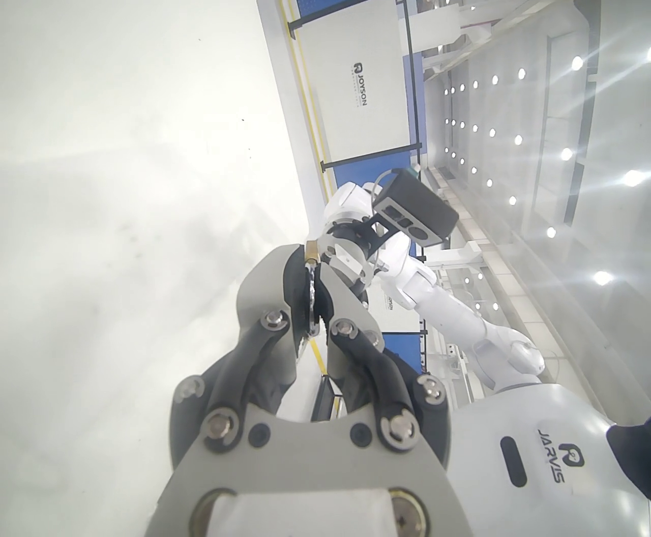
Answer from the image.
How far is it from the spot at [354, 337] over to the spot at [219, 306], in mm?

317

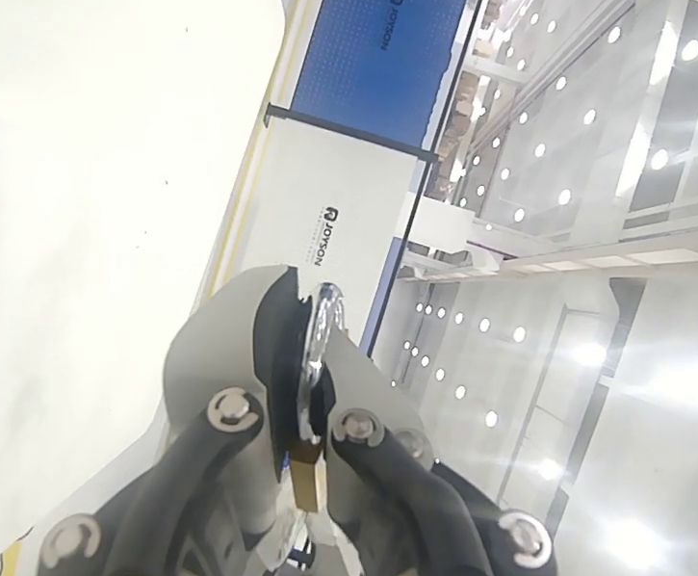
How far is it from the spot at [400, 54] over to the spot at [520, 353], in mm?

4113

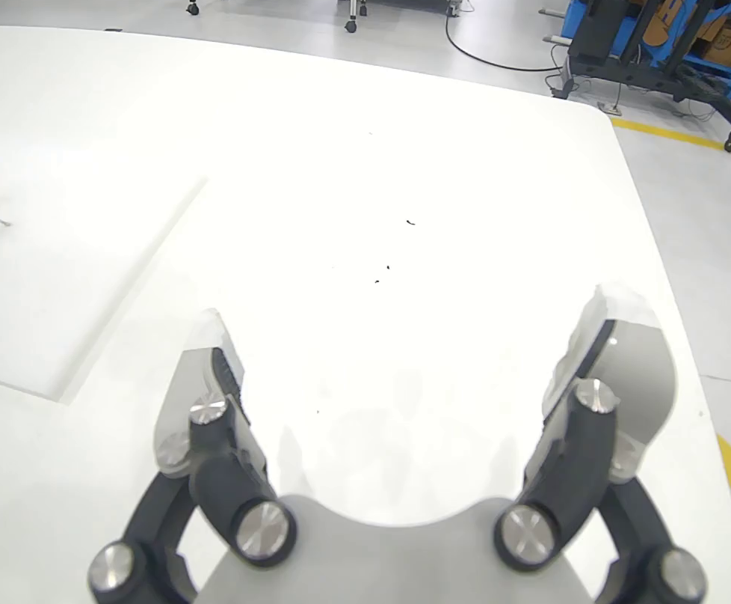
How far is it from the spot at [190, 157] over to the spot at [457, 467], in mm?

326

